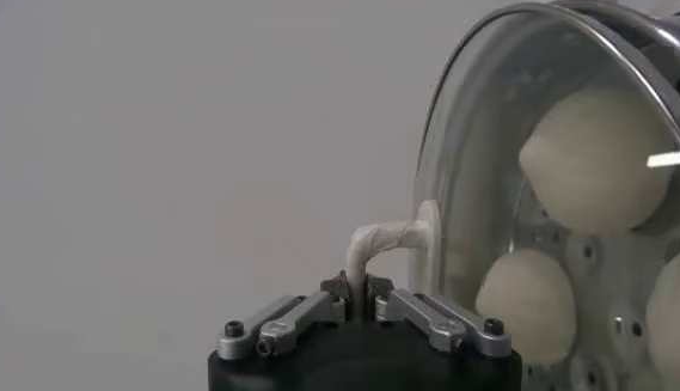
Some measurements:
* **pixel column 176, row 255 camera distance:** 19 inches
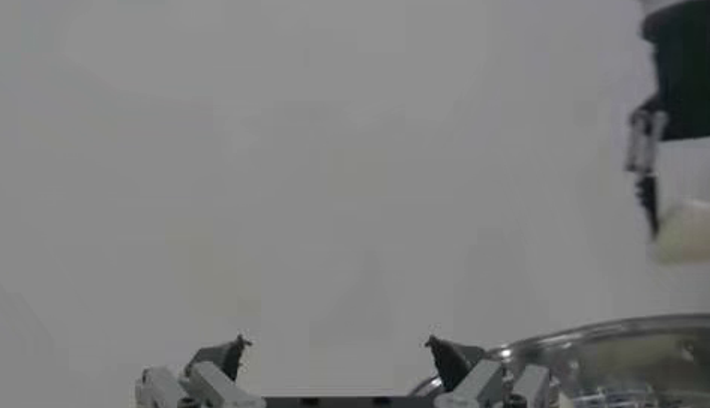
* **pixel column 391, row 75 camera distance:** 29 inches
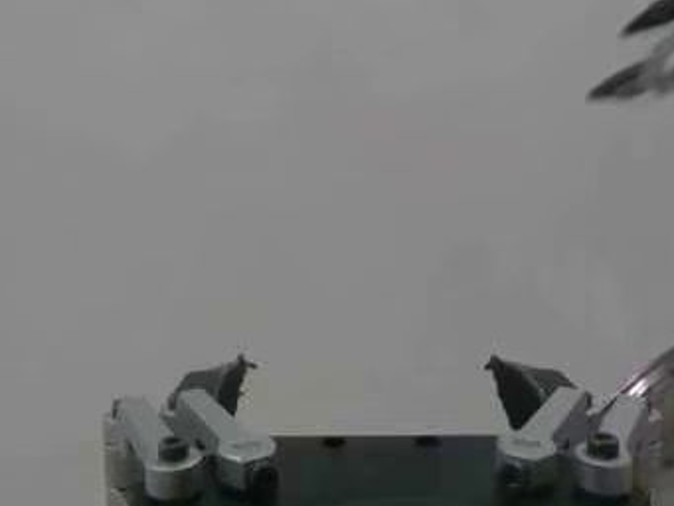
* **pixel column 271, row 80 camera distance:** 27 inches
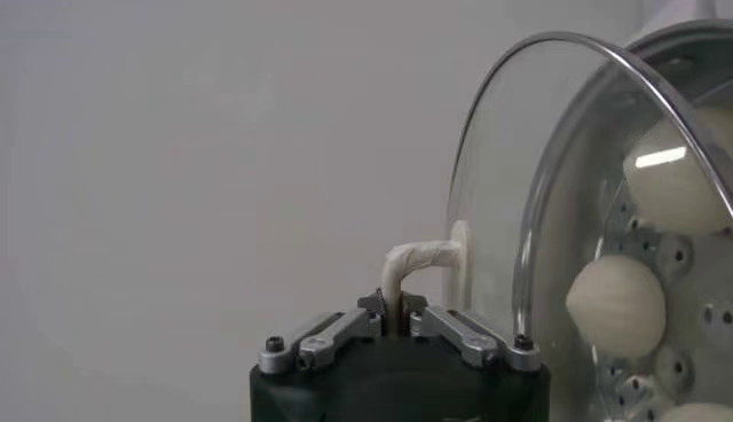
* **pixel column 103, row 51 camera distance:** 21 inches
